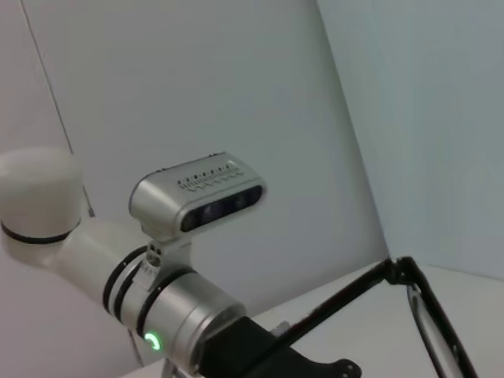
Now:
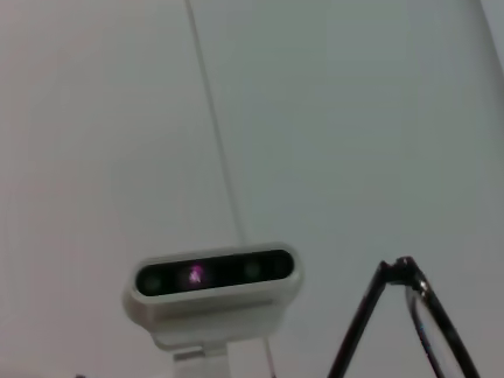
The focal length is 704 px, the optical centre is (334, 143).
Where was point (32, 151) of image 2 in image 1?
out of view
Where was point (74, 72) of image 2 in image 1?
out of view
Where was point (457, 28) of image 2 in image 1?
out of view
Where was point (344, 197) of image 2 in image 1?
[155, 44]
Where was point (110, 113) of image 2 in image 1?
out of view
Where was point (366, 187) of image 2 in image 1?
[176, 34]
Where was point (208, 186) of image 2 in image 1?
[15, 35]
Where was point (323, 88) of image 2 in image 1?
out of view
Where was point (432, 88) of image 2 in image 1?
out of view
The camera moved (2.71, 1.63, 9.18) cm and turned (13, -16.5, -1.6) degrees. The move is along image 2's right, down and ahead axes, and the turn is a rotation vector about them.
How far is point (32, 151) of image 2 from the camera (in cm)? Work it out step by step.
Match in image 1: out of view, so can't triangulate
Estimated depth ≈ 74.2 cm
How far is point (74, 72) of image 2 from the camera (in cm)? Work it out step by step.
Match in image 1: out of view, so can't triangulate
Estimated depth ≈ 76.5 cm
